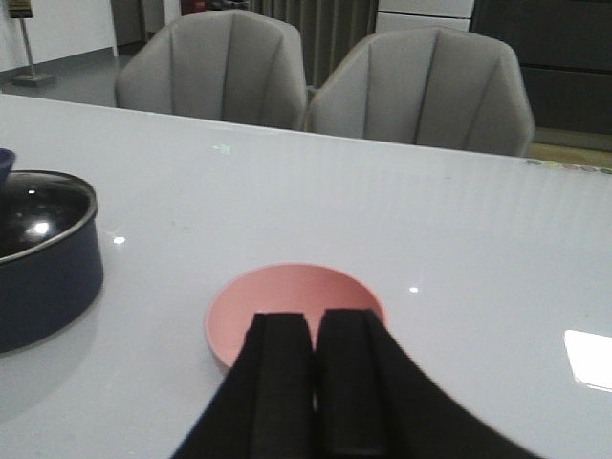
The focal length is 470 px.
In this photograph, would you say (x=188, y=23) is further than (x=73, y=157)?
Yes

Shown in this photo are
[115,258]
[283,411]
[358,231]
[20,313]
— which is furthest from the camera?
[358,231]

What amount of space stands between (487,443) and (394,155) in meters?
0.766

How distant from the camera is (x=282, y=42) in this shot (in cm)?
113.4

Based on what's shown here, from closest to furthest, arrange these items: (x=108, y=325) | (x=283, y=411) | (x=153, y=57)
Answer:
(x=283, y=411) → (x=108, y=325) → (x=153, y=57)

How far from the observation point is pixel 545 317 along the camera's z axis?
0.458m

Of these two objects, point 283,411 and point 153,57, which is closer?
point 283,411

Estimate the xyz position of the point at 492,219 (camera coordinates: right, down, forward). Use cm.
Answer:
(24.4, 0.0, 62.6)

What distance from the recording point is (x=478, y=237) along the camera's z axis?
0.582 m

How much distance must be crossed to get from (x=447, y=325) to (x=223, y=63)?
3.210ft

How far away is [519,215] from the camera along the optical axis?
25.10 inches

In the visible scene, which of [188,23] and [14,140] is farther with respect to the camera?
[188,23]

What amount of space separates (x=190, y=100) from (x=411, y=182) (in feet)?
2.373

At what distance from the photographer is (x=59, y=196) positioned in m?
0.440

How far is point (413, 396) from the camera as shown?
0.083 meters

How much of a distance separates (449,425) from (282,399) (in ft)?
0.096

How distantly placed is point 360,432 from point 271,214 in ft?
1.761

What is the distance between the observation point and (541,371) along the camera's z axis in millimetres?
397

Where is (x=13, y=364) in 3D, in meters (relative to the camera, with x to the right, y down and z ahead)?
(-0.238, 0.116, 0.379)

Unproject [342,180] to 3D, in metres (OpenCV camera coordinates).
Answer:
(0.051, -0.061, 0.719)

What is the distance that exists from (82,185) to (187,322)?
0.567ft

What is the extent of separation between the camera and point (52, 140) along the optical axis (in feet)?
2.690

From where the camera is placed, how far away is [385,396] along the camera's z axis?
8.6cm
